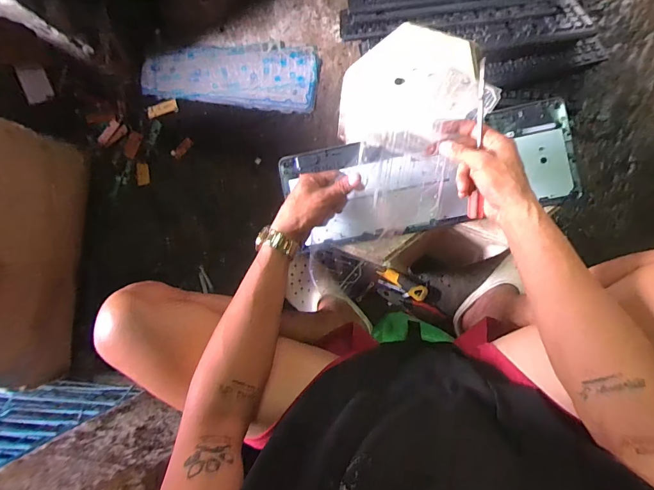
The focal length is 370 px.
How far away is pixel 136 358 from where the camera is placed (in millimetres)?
467

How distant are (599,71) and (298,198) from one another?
717mm

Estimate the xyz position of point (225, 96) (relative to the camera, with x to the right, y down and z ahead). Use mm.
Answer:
(-234, -344, 867)

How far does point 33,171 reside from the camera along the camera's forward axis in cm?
68.9

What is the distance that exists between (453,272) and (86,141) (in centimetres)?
87.5

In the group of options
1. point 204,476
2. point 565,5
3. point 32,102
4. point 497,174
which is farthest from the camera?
point 32,102

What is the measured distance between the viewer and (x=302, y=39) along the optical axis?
866mm

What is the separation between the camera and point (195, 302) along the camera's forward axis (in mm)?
531

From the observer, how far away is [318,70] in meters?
0.86

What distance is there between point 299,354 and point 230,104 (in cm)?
59.3

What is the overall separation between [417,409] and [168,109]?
32.23 inches

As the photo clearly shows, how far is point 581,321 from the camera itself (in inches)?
15.27

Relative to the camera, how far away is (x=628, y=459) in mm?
310

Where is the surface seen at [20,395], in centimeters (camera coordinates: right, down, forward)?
(-63.2, 31.1, 77.4)

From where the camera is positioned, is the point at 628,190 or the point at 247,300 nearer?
the point at 247,300

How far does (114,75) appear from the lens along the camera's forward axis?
0.82 metres

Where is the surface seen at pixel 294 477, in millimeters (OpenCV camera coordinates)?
(-28, 207, 332)

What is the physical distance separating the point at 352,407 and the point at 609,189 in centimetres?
71.2

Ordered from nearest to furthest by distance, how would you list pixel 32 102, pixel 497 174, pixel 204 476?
pixel 204 476 < pixel 497 174 < pixel 32 102

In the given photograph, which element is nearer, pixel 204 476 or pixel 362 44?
pixel 204 476

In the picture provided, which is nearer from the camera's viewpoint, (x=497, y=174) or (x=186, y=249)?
(x=497, y=174)

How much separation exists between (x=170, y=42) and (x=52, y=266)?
59.1cm

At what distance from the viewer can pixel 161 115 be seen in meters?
0.87
